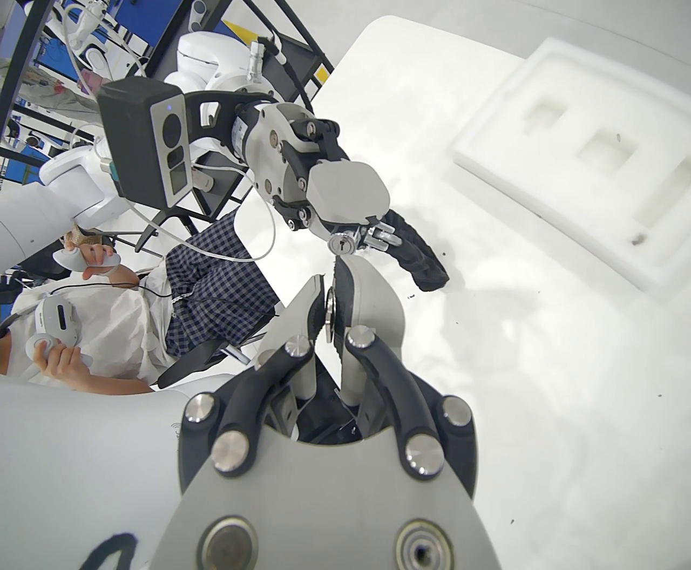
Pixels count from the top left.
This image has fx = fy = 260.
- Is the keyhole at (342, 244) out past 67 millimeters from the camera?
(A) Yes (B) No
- (A)
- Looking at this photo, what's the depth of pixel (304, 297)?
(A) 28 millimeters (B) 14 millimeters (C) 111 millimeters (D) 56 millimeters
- (C)
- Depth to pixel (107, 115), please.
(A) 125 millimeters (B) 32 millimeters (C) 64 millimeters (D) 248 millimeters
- (A)
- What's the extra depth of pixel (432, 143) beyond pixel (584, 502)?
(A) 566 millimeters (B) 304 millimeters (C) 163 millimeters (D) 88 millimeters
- (C)
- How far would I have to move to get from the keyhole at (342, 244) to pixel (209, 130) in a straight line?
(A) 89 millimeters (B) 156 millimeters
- (B)
